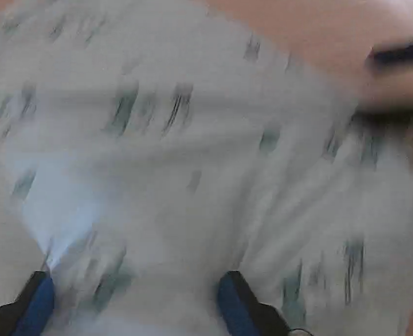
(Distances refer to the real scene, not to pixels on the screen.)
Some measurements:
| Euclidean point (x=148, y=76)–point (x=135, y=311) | 5.4 inches. |
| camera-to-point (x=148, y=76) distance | 7.2 inches. |
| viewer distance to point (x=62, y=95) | 6.5 inches. |
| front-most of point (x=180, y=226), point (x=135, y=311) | Point (x=135, y=311). |
